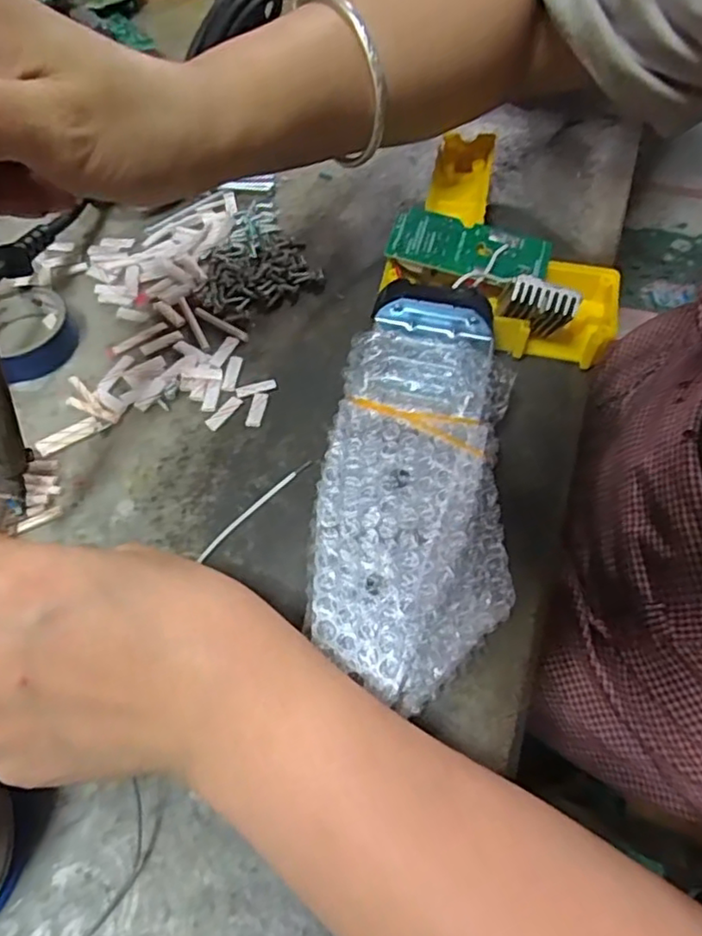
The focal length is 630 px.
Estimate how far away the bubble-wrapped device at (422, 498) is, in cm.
26.7
